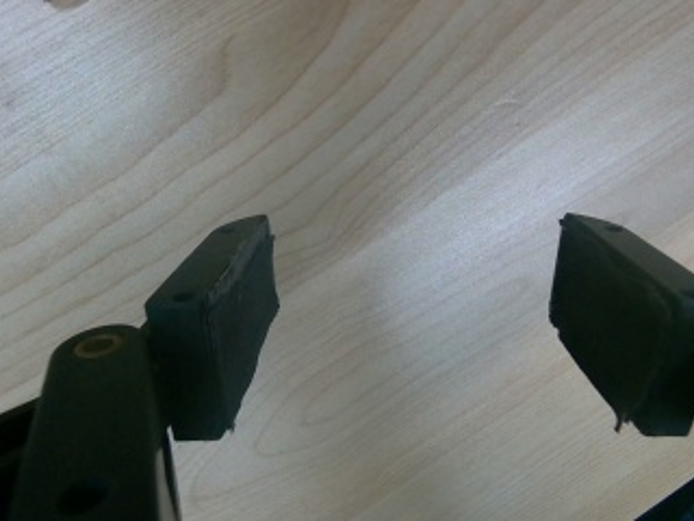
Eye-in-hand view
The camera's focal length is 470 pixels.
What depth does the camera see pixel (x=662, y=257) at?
8 cm
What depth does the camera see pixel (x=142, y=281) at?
17 cm
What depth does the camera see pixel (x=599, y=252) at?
9 cm
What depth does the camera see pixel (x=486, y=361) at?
19 cm
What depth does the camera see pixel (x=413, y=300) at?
18 cm
